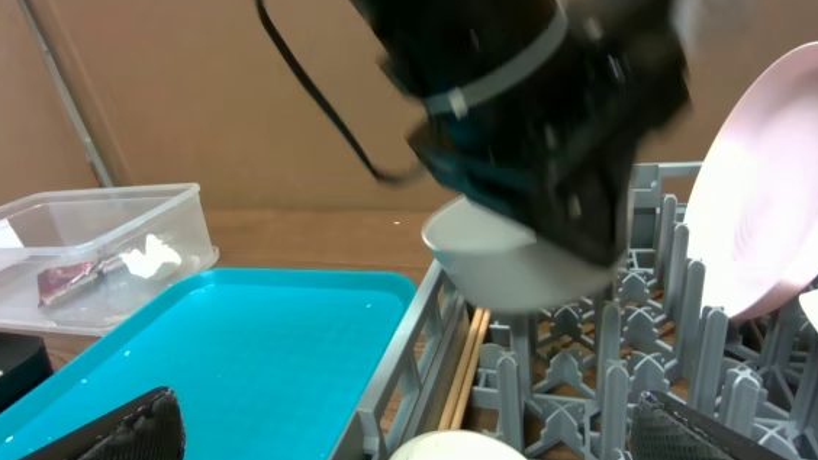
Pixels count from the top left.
> Advance the TCP 600 mm along its approach direction: would it remain short of the teal tray @ <261, 340>?
No
> Teleop check — nudging the hand 100 mm forward, would it still be short of the pink plate @ <781, 186>?
Yes
> side-to-side offset of the pink plate @ <781, 186> from fingertips
Give it in mm. No need to be exact.
246 mm right
> In this wrist-cam shot, is the teal tray @ <261, 340> on the left or the right side of the fingers?
Left
